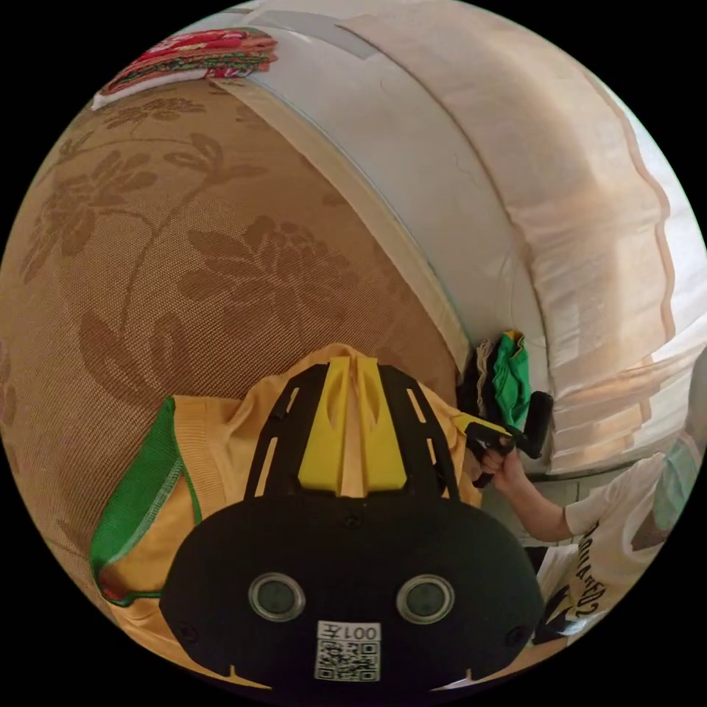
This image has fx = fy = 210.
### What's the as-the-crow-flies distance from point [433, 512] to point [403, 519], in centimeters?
Approximately 0.9 cm

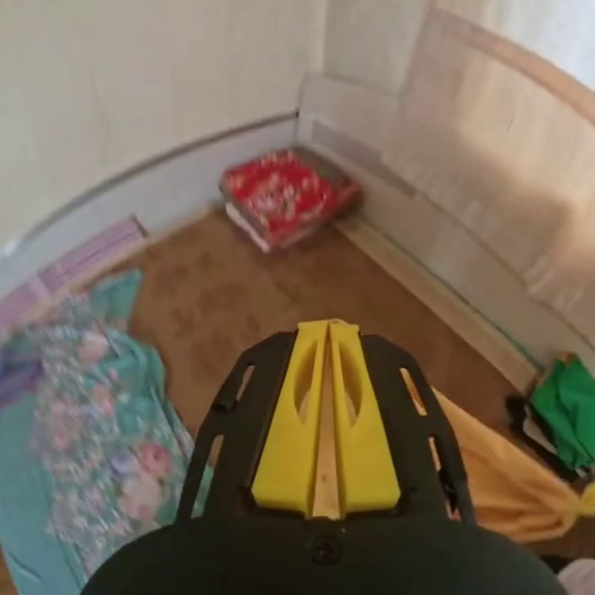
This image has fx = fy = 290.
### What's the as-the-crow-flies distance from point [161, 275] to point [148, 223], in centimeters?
Approximately 40.2 cm

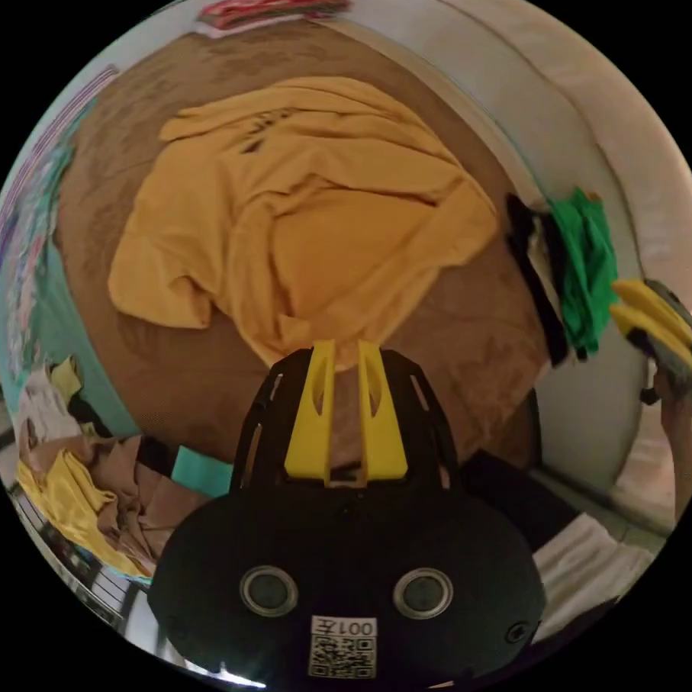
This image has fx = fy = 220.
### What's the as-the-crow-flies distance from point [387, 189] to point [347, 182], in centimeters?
Approximately 7.0 cm

